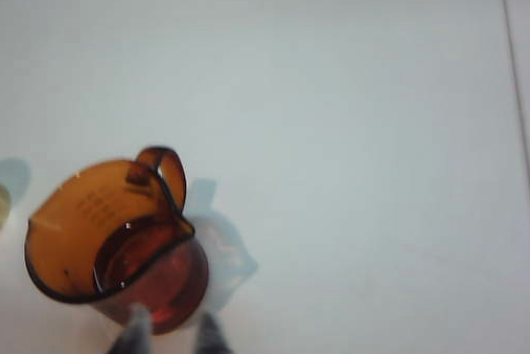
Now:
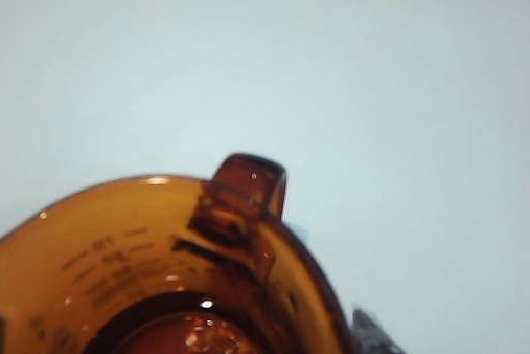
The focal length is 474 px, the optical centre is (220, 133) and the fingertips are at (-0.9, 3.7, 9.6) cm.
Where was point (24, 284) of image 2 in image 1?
[62, 216]
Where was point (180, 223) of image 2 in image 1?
[122, 180]
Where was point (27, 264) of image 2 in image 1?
[61, 207]
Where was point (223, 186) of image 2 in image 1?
[138, 161]
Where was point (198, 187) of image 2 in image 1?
[128, 162]
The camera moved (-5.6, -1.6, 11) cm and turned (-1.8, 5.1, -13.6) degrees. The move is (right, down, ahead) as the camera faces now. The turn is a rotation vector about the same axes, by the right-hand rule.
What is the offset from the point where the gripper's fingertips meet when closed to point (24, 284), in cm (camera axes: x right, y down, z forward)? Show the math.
Same point in image 1: (62, 216)
Lens distortion: small
Corrected for the turn = (62, 216) rotated by (1.8, -5.1, 13.6) degrees = (1, 158)
Shift in y = 158 - 284 = -126 px
Pixels from centre = 158 - 133 = 25 px
Depth = (focal length * move down - pixels from centre * move ahead) / shift = (474 * (-1.6) - 25 * 11) / (-126) = (-758.4 - 275) / (-126) = -1033.4 / (-126) = 8.2 cm
Right of the camera = (x - centre x) * depth / focal length = (24 - 220) * 8.2 / 474 = -3.4 cm
Down from the camera = (y - centre y) * depth / focal length = (284 - 133) * 8.2 / 474 = 2.6 cm
Offset = (right, down, depth) - fingertips = (-3.4, 2.6, 8.2) - (-0.9, 3.7, 9.6) = (-2.5, -1.1, -1.4) cm
Is that point where the fingertips would close? maybe
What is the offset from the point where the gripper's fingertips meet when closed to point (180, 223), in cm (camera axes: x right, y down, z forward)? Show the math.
Same point in image 1: (122, 180)
Lens distortion: small
Corrected for the turn = (122, 180) rotated by (1.8, -5.1, 13.6) degrees = (71, 136)
Shift in x = 71 - 180 = -109 px
Pixels from centre = 71 - 220 = -149 px
Depth = (focal length * move right - pixels from centre * move ahead) / shift = (474 * (-5.6) - (-149) * 11) / (-109) = (-2654.4 - (-1639)) / (-109) = -1015.4 / (-109) = 9.3 cm
Right of the camera = (x - centre x) * depth / focal length = (180 - 220) * 9.3 / 474 = -0.8 cm
Down from the camera = (y - centre y) * depth / focal length = (223 - 133) * 9.3 / 474 = 1.8 cm
Offset = (right, down, depth) - fingertips = (-0.8, 1.8, 9.3) - (-0.9, 3.7, 9.6) = (0.1, -1.9, -0.3) cm
Is that point where the fingertips would close? no
